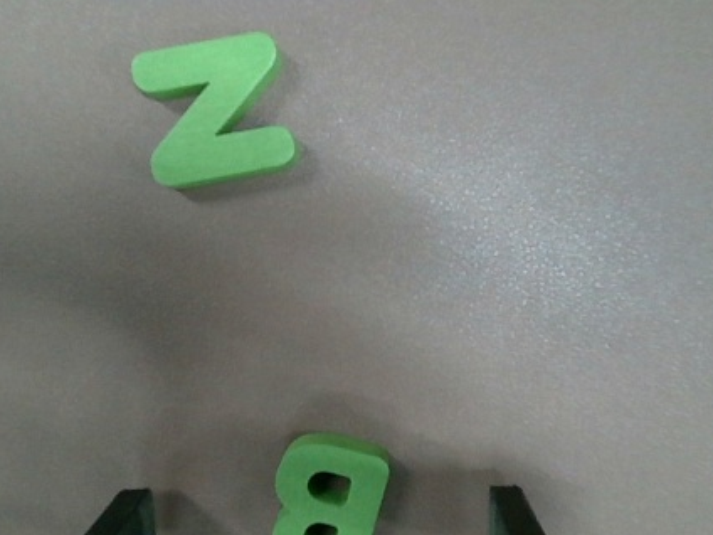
What distance separates pixel [594, 327] from pixel [239, 318]? Measure in cm.
=> 8.2 centimeters
What distance separates pixel [369, 409] from pixel [229, 155]? Measure in cm.
=> 6.6 centimeters
What distance separates pixel [678, 182] from pixel [409, 507]? Measure in cm.
=> 9.9 centimeters
Quick one: depth of pixel [229, 155]? Measure in cm.
=> 14.0 centimeters
